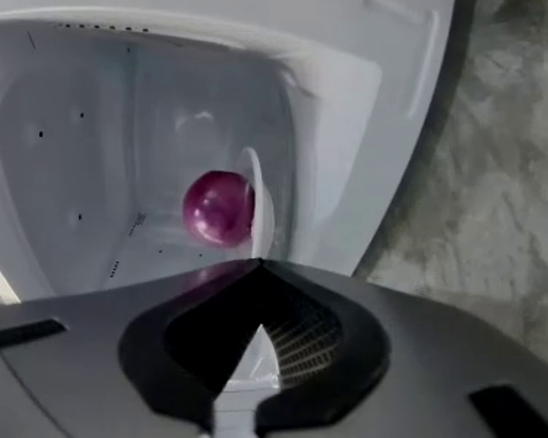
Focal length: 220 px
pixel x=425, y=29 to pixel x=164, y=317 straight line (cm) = 13
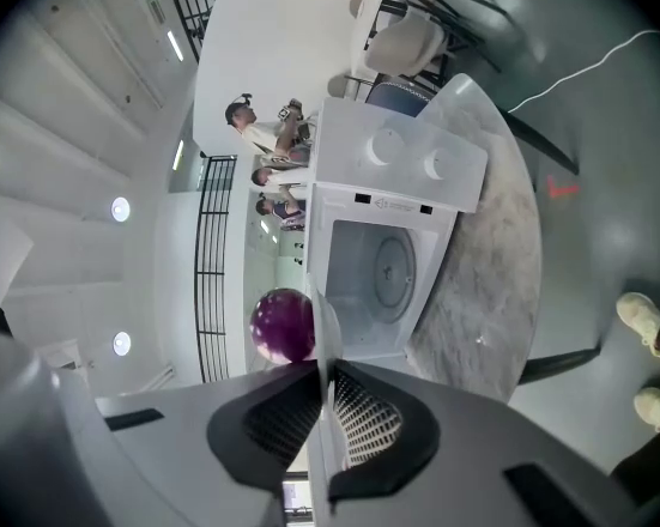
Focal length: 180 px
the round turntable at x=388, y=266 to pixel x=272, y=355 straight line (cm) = 41
